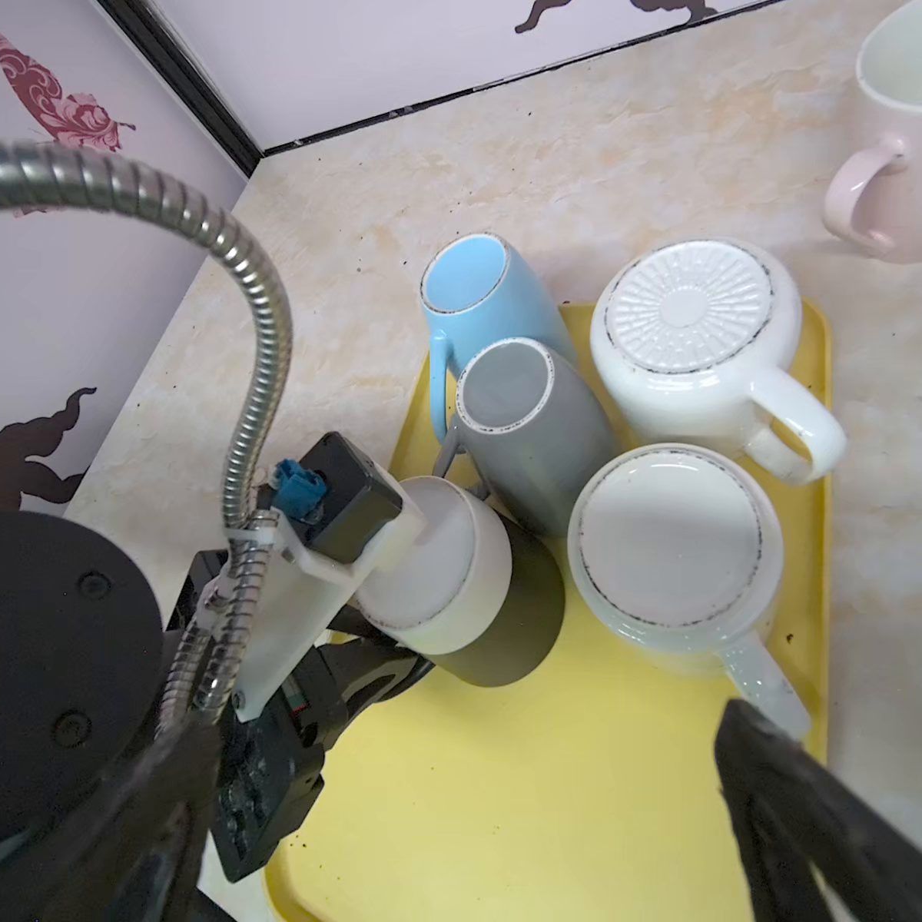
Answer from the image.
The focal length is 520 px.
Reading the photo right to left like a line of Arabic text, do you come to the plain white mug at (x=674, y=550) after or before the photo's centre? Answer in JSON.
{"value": "before"}

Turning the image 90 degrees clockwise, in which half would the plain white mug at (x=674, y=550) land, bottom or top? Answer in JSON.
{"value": "bottom"}

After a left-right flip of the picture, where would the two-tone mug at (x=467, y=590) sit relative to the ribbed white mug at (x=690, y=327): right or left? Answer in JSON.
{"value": "right"}

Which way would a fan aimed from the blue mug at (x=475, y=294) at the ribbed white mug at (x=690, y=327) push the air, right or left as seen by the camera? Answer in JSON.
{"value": "right"}

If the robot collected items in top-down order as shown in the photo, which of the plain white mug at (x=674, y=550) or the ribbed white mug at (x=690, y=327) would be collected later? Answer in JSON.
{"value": "the plain white mug"}

